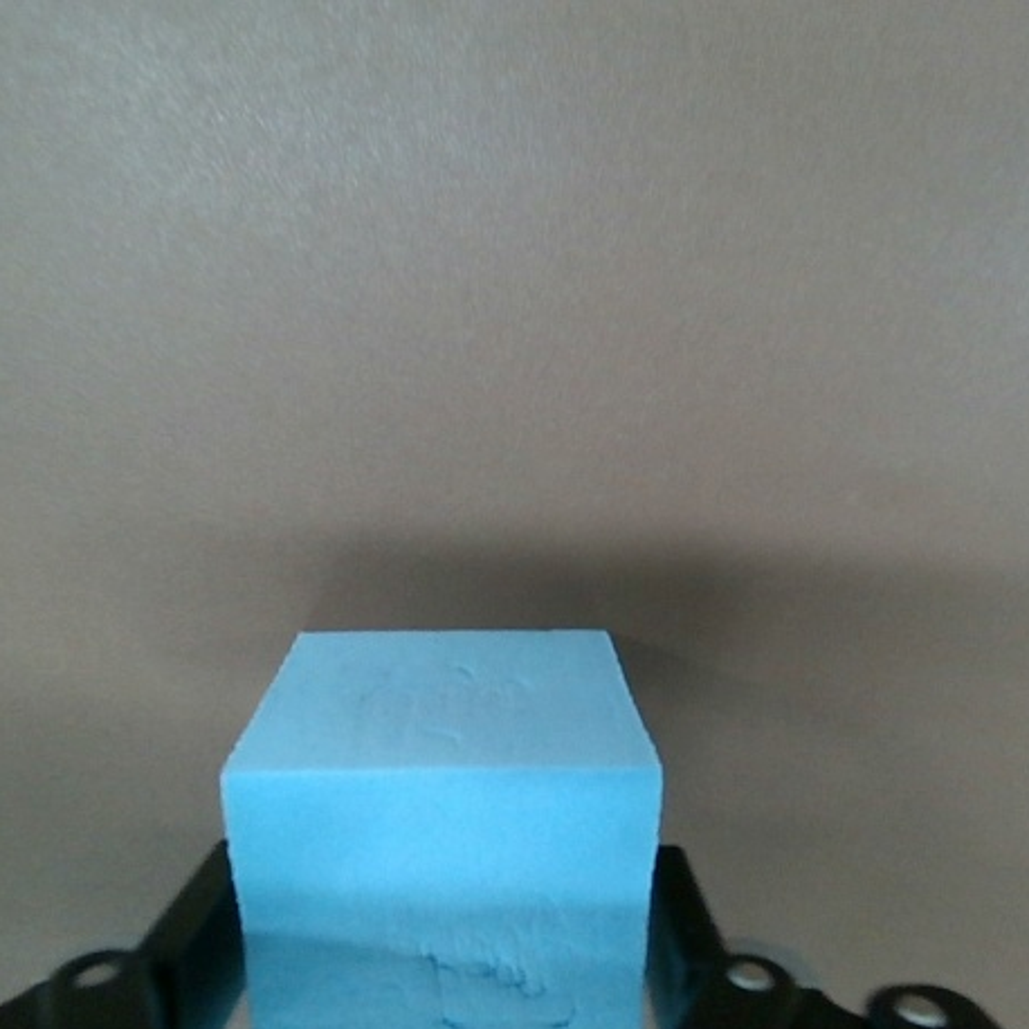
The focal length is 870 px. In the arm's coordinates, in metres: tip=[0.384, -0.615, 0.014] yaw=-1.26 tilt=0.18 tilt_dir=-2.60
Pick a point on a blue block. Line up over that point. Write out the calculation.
Blue block: at (436, 854)
Where the gripper would land: (451, 878)
Error right in the image ≈ 0.000 m
Error up in the image ≈ 0.028 m
Image right, in the arm's axes = (cos(yaw), sin(yaw)) = (cos(-1.26), sin(-1.26)) = (0.306, -0.952)
Image up, in the arm's axes = (-sin(yaw), cos(yaw)) = (0.952, 0.306)
Move = error right × image right + error up × image up = 0.000 × (0.306, -0.952) + 0.028 × (0.952, 0.306) = (0.027, 0.009) m
Target = tip + move = (0.384, -0.615) + (0.027, 0.009) = (0.411, -0.606) m
Distance to move = √(0.027² + 0.009²) = 0.028 m
Lined up before the move (within 0.02 m)? 0.028 ≥ 0.02, so no
